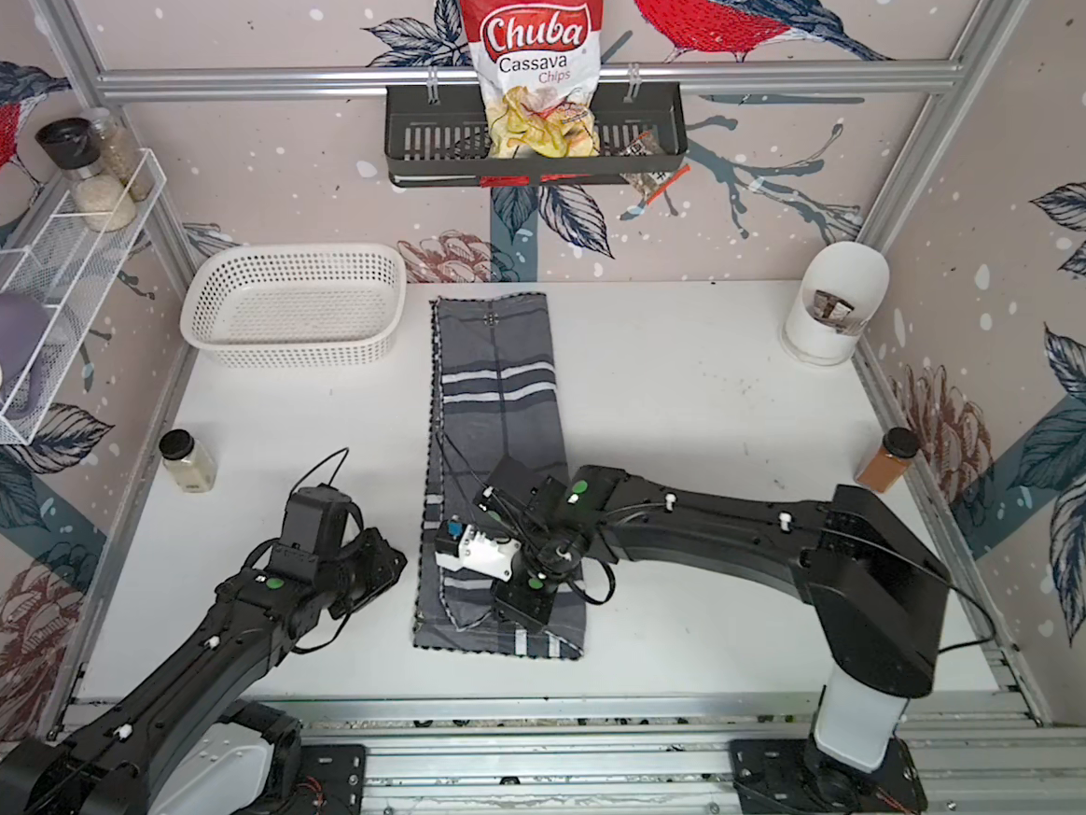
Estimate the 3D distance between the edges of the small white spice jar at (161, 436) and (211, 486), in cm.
10.2
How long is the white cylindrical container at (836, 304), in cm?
20.1
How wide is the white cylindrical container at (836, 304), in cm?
11.7
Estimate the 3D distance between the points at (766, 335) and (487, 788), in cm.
81.5
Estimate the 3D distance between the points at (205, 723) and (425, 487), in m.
0.49
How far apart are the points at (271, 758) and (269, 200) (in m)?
0.82
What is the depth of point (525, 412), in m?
1.06
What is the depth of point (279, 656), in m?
0.61
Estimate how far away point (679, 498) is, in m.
0.57
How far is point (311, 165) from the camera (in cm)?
109.8
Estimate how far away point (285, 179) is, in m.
1.10
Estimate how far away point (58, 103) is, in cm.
90.6
